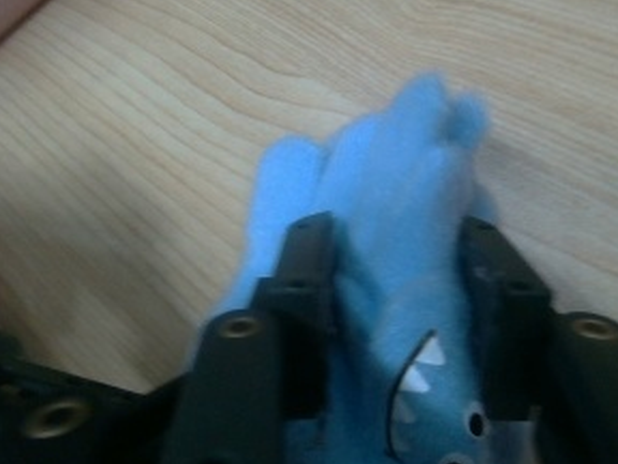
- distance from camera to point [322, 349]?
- ~7.0 centimetres
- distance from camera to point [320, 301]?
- ~7.1 centimetres
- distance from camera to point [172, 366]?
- ~12.2 centimetres
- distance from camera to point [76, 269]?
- ~14.6 centimetres
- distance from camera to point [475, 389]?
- ~7.1 centimetres
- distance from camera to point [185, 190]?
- ~14.7 centimetres
